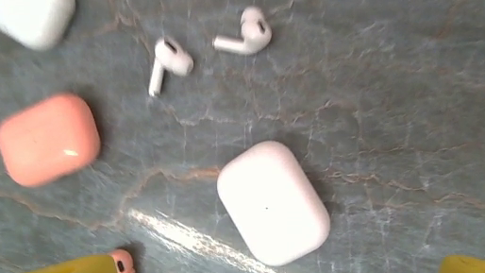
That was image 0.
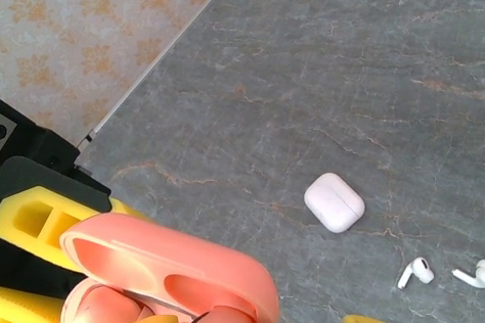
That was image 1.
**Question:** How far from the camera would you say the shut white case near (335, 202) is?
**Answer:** 391 mm

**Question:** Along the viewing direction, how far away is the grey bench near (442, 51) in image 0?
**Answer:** 184 mm

